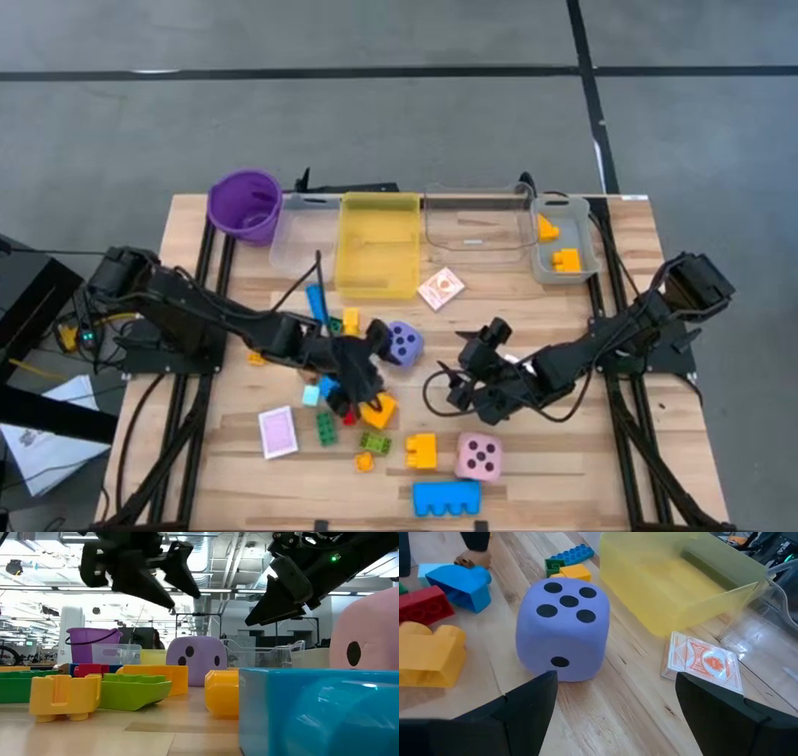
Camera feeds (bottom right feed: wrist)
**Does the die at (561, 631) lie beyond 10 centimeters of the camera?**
yes

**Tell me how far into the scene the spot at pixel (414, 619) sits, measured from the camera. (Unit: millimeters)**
217 millimeters

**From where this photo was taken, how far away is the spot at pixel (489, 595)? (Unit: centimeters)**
26.4 centimeters

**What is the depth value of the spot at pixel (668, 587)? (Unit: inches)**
14.8 inches

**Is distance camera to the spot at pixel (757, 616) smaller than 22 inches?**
yes

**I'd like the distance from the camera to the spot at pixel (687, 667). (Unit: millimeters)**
237 millimeters

